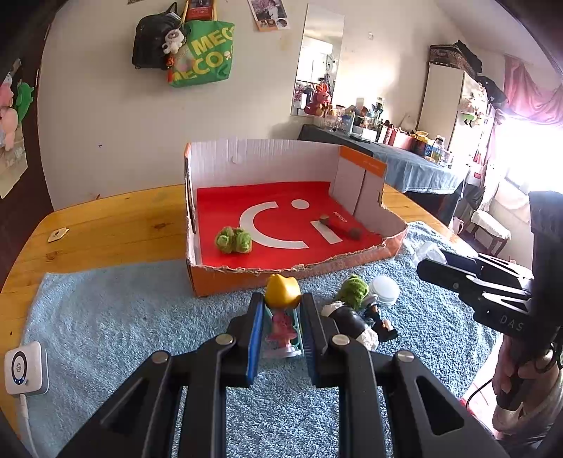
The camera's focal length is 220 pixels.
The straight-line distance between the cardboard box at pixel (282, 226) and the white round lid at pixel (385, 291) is 17.2 cm.
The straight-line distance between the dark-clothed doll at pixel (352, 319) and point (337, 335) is 11.4 cm.
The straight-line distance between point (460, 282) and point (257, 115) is 132.7 cm.
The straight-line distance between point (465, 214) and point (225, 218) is 256.5 cm.
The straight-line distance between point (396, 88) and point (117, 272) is 201.5 cm.
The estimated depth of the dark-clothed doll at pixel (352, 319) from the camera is 18.0 cm.
